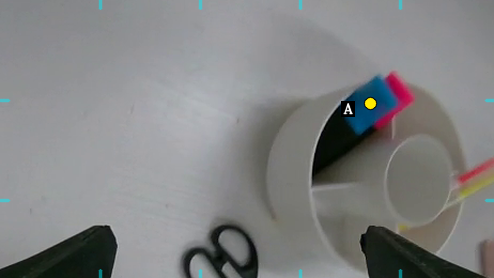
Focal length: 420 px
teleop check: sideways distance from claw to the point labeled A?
right by 3.3 in
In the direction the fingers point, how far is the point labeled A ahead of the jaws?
5.5 in
